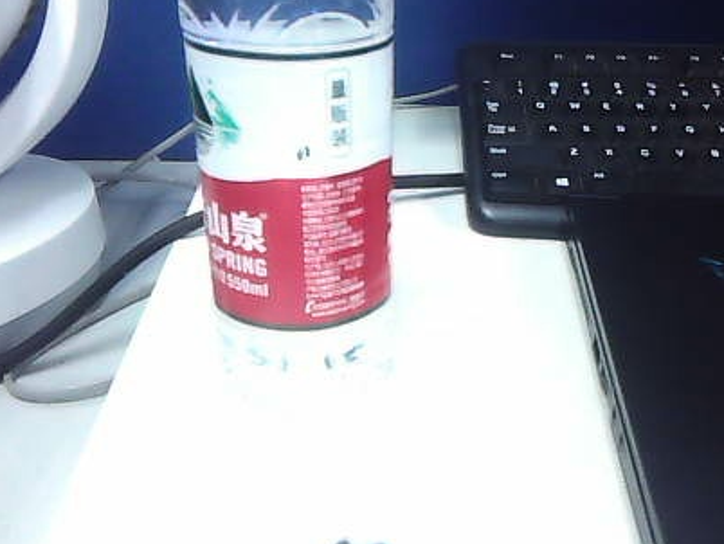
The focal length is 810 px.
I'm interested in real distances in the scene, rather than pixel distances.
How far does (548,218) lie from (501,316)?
80 mm

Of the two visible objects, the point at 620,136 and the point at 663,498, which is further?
the point at 620,136

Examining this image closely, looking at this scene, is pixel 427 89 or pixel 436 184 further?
pixel 427 89

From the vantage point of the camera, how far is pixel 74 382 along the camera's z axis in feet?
1.269

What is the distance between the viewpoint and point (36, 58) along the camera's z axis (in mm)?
417

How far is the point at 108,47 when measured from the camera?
60.4 cm

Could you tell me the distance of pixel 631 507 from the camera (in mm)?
246

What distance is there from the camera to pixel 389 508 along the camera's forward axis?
0.250 meters

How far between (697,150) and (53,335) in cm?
33.7

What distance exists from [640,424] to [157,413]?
162 millimetres

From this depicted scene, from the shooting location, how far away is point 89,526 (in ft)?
0.823

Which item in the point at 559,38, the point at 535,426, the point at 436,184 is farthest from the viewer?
the point at 559,38

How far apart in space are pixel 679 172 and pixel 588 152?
0.159 ft

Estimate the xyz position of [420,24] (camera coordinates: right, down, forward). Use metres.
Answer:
(0.042, -0.180, 0.585)

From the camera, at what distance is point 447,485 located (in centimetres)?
25.7

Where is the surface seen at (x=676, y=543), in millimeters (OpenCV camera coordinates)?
(79, 68, 205)

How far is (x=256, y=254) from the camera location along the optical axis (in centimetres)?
26.3
